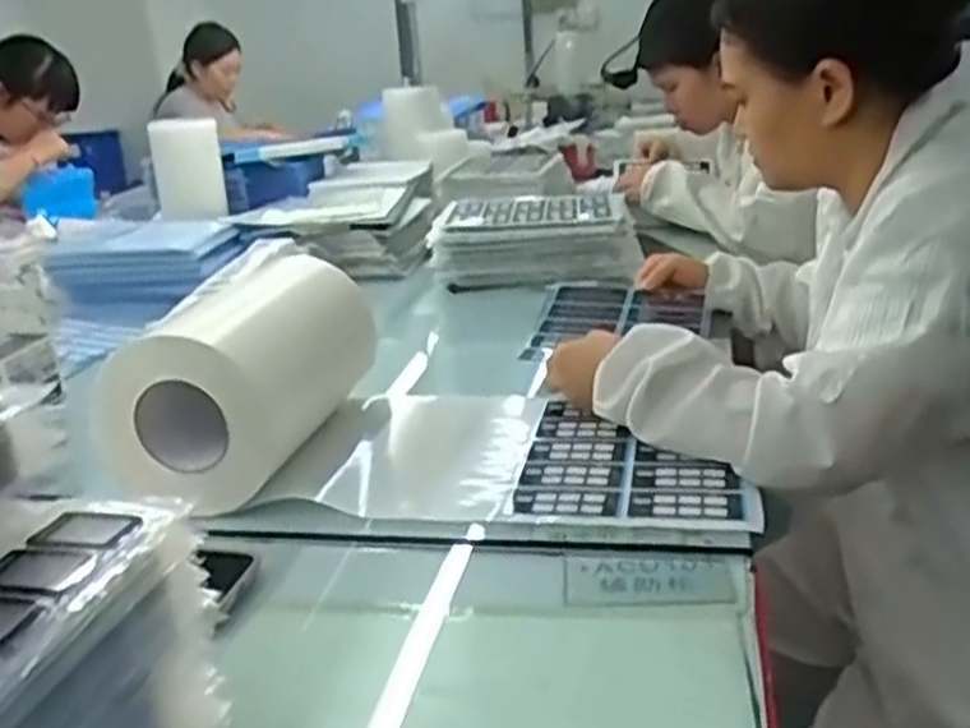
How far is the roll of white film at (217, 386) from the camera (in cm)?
89.8
